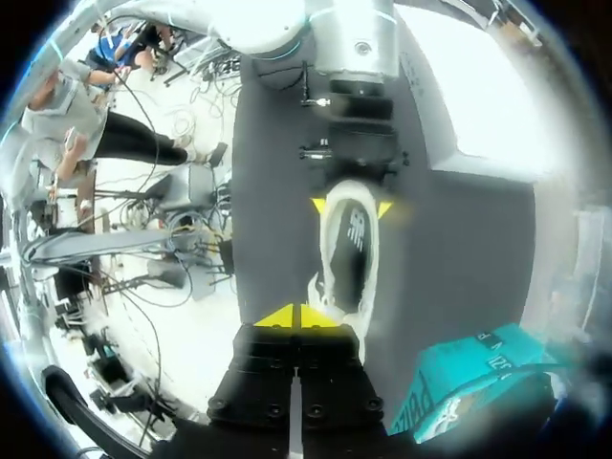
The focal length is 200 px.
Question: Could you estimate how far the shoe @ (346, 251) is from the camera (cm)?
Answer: 30.3 cm

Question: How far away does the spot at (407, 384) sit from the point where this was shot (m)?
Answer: 0.313 m

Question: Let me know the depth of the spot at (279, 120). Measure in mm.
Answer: 344 mm

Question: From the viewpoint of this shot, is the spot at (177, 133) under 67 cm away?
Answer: no

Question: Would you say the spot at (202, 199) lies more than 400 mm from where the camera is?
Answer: yes

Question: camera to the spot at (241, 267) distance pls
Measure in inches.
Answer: 15.0 in

